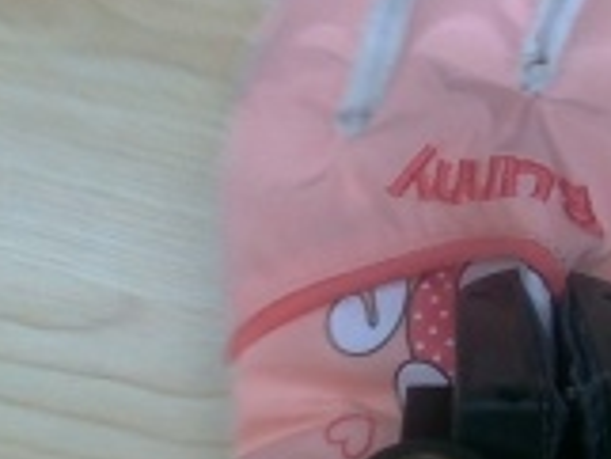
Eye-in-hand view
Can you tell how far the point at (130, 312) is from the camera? approx. 0.158 m
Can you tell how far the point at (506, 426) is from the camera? approx. 0.076 m
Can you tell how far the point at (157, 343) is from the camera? approx. 0.156 m
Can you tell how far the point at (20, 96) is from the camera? approx. 0.181 m
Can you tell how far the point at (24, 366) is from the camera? approx. 0.155 m
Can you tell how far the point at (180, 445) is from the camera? approx. 0.147 m
